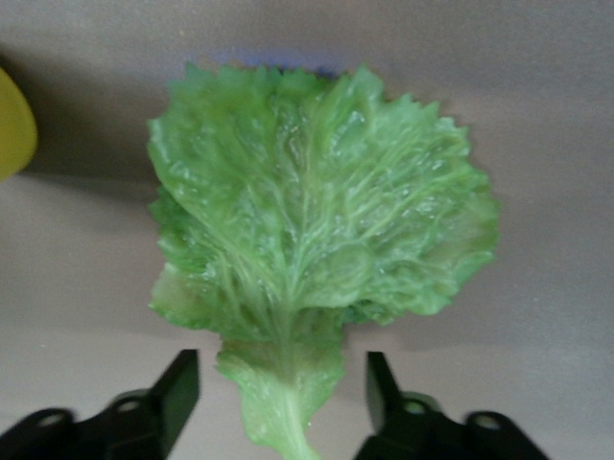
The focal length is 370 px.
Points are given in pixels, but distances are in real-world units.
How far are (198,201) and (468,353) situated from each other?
141mm

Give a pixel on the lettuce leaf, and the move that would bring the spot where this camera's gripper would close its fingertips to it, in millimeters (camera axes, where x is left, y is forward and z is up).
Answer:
(317, 240), offset (-13, -43, 57)

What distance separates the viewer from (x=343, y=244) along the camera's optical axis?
0.122 metres

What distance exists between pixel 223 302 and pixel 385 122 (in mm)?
88

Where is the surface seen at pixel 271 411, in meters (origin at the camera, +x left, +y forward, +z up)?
(0.016, 0.154, -0.075)

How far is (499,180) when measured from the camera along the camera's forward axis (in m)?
0.122

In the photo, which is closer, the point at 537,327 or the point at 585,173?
the point at 585,173

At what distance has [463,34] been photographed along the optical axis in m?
0.098

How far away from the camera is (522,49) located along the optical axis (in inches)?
3.91

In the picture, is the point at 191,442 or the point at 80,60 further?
the point at 191,442

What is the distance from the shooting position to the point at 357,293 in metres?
0.124

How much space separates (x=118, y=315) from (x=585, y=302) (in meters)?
0.207

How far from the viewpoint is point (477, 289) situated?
14.9 cm

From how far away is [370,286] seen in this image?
12.5 centimetres

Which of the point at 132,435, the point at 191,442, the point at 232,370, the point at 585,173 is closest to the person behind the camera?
the point at 132,435

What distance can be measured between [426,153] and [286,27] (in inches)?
2.13

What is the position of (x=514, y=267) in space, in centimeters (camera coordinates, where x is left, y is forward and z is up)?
(-7.9, 14.1, -1.4)

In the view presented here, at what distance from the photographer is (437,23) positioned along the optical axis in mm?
98
